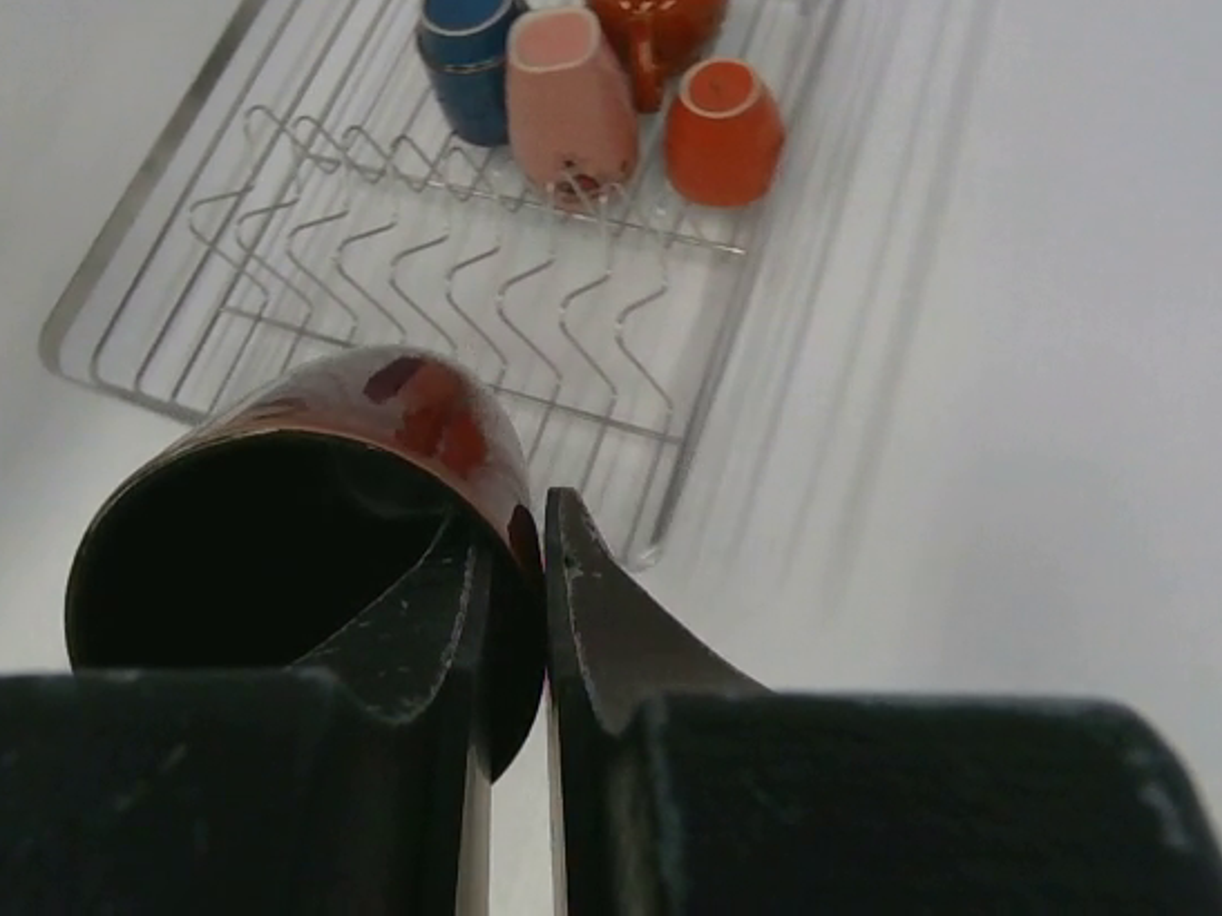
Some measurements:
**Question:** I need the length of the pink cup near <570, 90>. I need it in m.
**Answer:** 0.092 m

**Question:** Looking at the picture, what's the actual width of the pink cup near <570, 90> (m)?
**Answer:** 0.061 m

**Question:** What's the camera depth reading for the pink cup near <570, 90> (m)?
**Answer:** 0.411 m

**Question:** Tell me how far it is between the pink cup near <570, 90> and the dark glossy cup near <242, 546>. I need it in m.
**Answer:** 0.315 m

